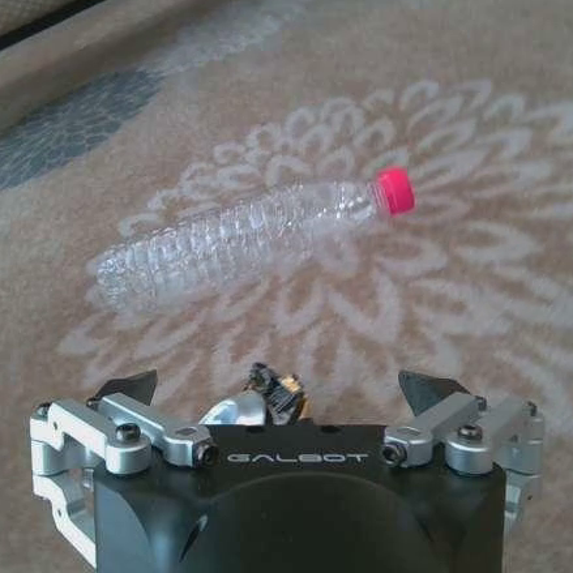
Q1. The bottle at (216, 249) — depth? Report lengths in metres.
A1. 0.353

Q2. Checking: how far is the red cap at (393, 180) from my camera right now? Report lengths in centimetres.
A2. 34.3

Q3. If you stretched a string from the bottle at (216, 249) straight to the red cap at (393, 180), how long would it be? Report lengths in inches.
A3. 5.1

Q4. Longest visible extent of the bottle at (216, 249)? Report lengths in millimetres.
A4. 230

